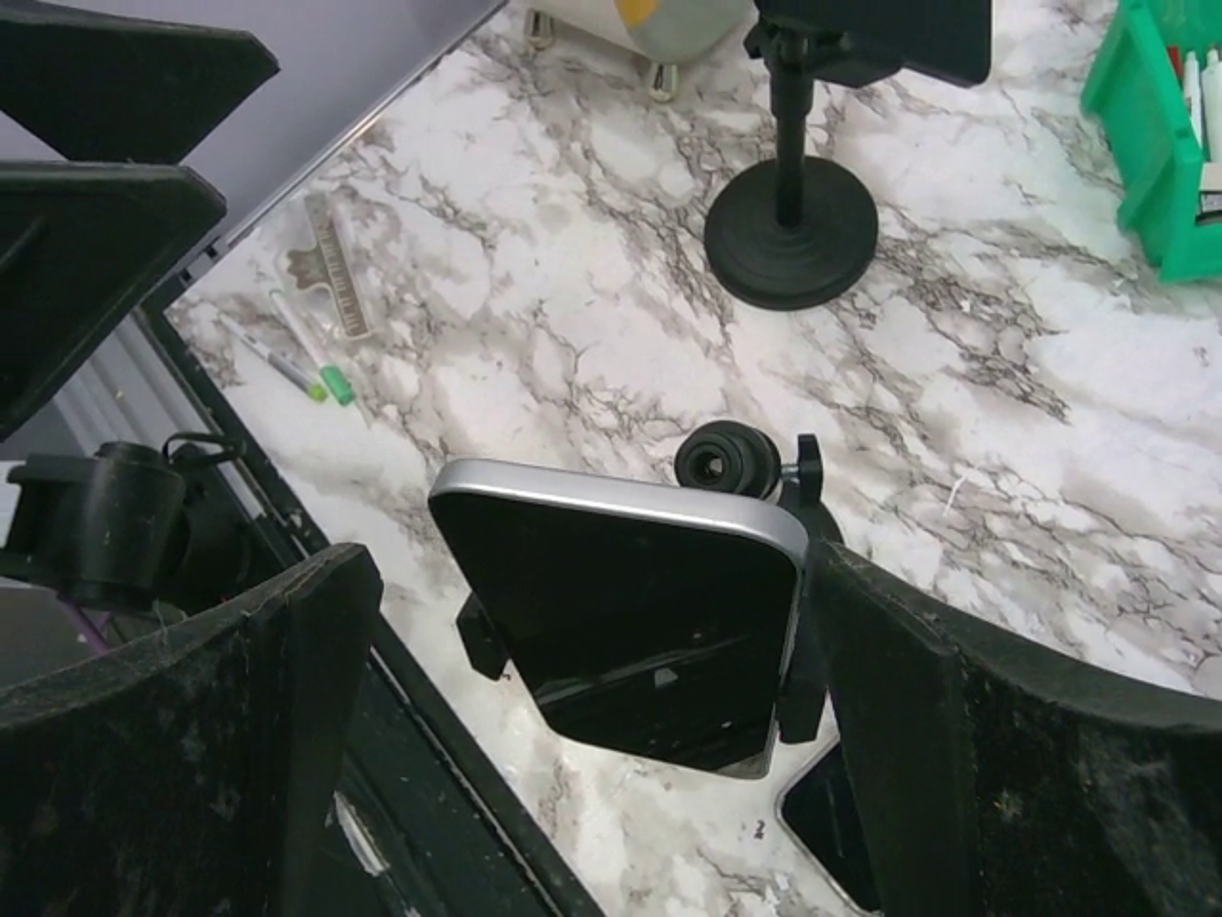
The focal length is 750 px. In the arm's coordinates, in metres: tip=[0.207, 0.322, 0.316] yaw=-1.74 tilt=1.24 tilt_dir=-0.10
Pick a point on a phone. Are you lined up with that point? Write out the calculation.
Phone: pixel (638, 600)
Going straight down, the gripper lands at: (587, 562)
Error right in the image ≈ 0.009 m
Error up in the image ≈ -0.008 m
Image right, in the arm's axes = (cos(yaw), sin(yaw)) = (cos(-1.74), sin(-1.74)) = (-0.168, -0.986)
Image up, in the arm's axes = (-sin(yaw), cos(yaw)) = (0.986, -0.168)
Move = error right × image right + error up × image up = 0.009 × (-0.168, -0.986) + (-0.008) × (0.986, -0.168) = (-0.009, -0.008) m
New position = tip + move = (0.207, 0.322) + (-0.009, -0.008) = (0.198, 0.314) m
Distance to move = √((-0.009)² + (-0.008)²) = 0.012 m
Lined up (within 0.02 m)? 0.012 < 0.02, so yes
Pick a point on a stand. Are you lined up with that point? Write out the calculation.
Stand: pixel (791, 230)
Going straight down, the gripper lands at: (587, 562)
Error right in the image ≈ 0.064 m
Error up in the image ≈ 0.274 m
Image right, in the arm's axes = (cos(yaw), sin(yaw)) = (cos(-1.74), sin(-1.74)) = (-0.168, -0.986)
Image up, in the arm's axes = (-sin(yaw), cos(yaw)) = (0.986, -0.168)
Move = error right × image right + error up × image up = 0.064 × (-0.168, -0.986) + 0.274 × (0.986, -0.168) = (0.259, -0.109) m
New position = tip + move = (0.207, 0.322) + (0.259, -0.109) = (0.466, 0.213) m
Distance to move = √(0.259² + (-0.109)²) = 0.281 m
Lined up (within 0.02 m)? 0.281 ≥ 0.02, so no
